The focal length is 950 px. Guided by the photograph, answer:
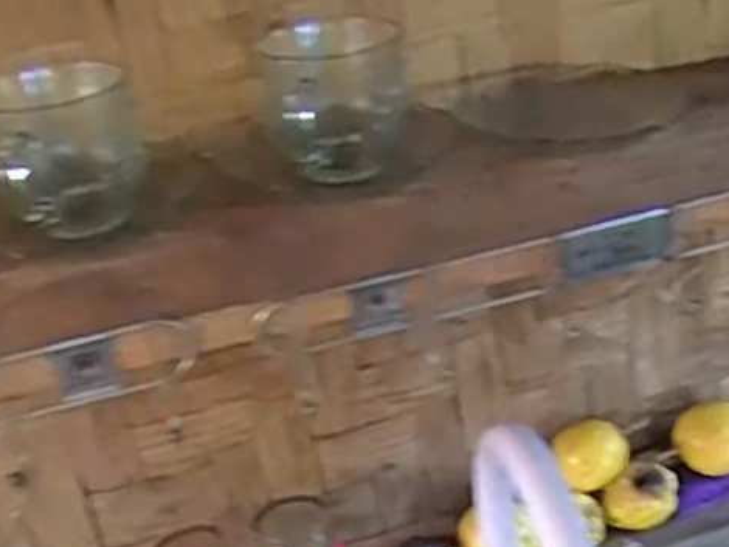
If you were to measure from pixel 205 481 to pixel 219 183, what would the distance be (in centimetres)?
23.8

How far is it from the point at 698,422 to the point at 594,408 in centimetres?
7.7

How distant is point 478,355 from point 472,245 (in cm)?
25.7

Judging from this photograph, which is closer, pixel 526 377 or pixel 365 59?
pixel 365 59

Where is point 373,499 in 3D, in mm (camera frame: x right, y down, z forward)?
(6, 165, 687)

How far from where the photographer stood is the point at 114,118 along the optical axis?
513 millimetres

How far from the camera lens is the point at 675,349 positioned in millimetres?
738

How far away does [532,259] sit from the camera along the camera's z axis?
45.5cm

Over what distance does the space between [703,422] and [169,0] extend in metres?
0.474

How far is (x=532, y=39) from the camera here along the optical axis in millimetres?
637

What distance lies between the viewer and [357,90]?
0.523 meters

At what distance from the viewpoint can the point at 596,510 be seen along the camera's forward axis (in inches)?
26.85

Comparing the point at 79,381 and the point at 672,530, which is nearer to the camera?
the point at 79,381

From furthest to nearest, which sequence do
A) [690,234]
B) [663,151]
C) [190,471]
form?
[190,471] > [663,151] > [690,234]

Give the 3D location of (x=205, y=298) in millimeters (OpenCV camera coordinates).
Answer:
(-72, 11, 435)

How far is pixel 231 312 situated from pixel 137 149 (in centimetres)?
13.6

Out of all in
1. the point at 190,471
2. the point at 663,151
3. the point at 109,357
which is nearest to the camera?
the point at 109,357

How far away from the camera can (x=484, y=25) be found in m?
0.635

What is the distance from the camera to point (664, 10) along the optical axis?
663mm

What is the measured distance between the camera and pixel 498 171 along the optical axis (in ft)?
1.684

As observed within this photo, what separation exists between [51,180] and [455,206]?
0.684ft

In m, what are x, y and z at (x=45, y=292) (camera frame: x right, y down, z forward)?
(-0.146, 0.009, 0.442)

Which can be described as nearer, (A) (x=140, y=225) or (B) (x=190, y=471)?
(A) (x=140, y=225)
